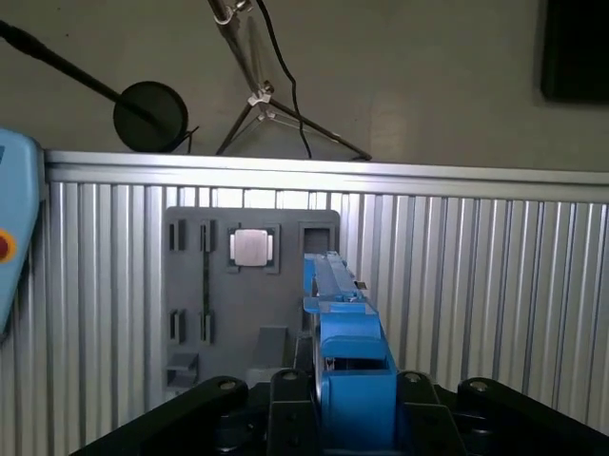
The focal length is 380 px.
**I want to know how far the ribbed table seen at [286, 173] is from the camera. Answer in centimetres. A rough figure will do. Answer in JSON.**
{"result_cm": 46}

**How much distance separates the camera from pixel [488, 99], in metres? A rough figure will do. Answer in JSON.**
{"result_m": 1.25}

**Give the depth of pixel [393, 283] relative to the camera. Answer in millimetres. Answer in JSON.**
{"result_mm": 462}

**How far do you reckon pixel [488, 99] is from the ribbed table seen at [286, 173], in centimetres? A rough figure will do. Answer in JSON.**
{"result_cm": 109}

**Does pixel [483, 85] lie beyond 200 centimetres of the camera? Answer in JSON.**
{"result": false}

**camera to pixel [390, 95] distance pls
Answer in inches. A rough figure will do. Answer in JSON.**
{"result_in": 49}

